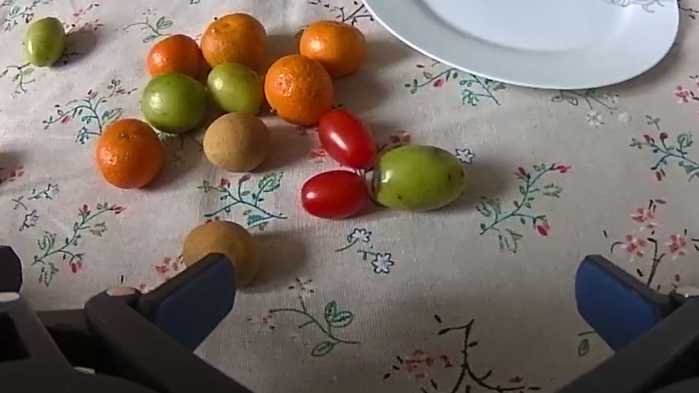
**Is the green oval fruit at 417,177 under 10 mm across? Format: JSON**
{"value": false}

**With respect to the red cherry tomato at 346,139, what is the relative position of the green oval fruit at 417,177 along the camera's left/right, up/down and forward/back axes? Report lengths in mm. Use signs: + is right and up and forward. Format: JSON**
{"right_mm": 30, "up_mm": -15, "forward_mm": -22}

